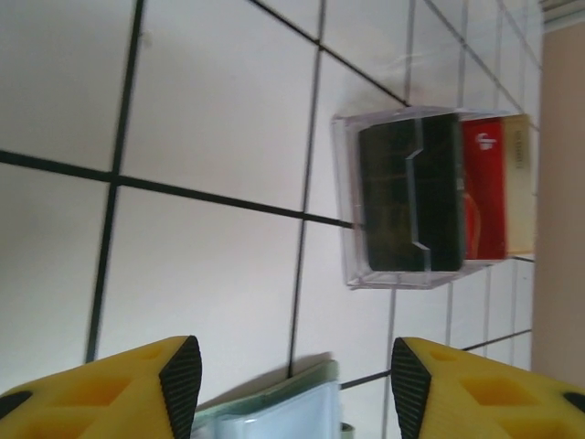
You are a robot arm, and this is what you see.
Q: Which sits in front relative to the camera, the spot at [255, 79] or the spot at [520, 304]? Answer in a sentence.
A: It looks like the spot at [255, 79] is nearer.
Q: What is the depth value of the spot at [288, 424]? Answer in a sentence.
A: Its depth is about 17.5 cm.
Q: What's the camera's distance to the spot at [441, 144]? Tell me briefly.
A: 20.4 cm.
